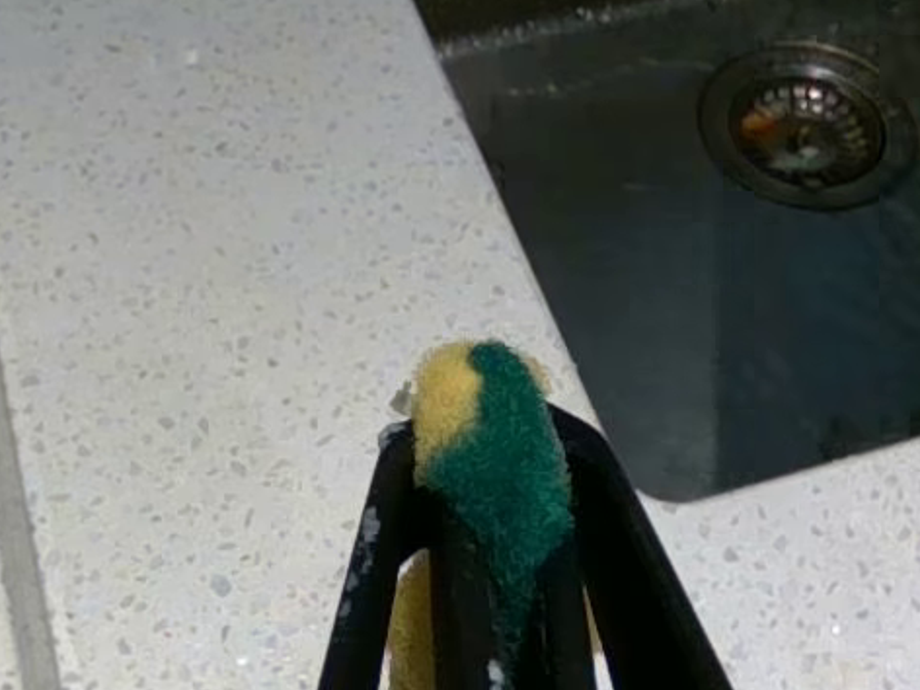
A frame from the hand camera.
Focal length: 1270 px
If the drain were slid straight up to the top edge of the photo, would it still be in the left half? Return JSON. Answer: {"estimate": "no"}
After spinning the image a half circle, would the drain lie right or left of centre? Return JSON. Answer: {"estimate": "left"}
